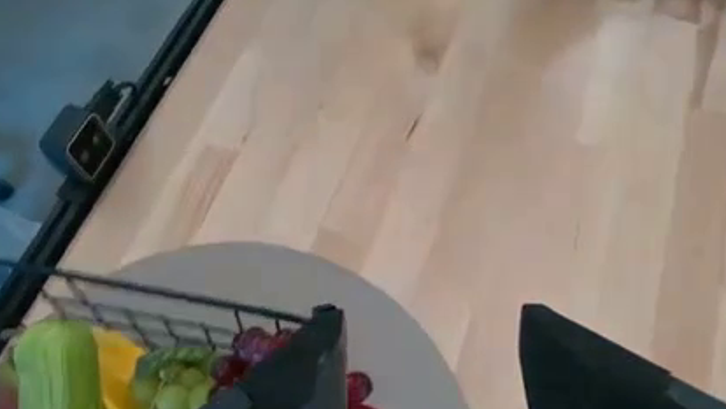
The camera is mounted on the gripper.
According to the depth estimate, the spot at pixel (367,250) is 46.9 cm from the camera.
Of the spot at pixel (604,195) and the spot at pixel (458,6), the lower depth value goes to the spot at pixel (604,195).
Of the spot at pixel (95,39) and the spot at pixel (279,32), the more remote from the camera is the spot at pixel (95,39).
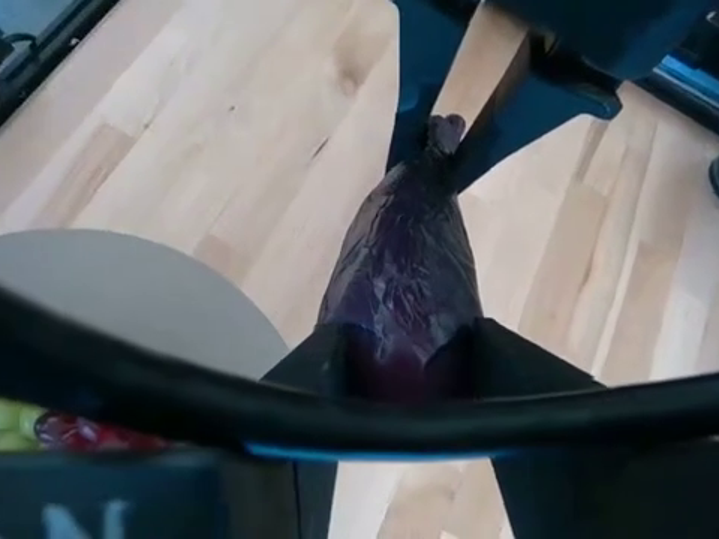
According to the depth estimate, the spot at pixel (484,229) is 47.0 cm from the camera.
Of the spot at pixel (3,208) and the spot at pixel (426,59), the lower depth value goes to the spot at pixel (426,59).
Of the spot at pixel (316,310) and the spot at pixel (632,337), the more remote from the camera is the spot at pixel (632,337).
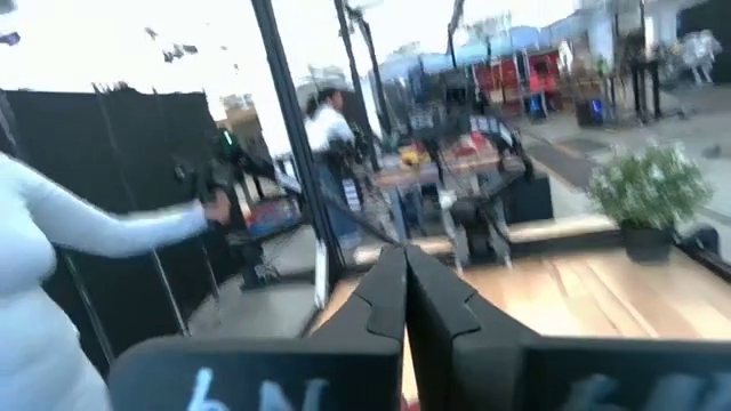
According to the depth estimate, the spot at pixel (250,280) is 100.6 cm from the camera.
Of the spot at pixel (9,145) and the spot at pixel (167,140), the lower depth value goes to the spot at pixel (9,145).
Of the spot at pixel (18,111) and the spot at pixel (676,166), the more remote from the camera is the spot at pixel (18,111).
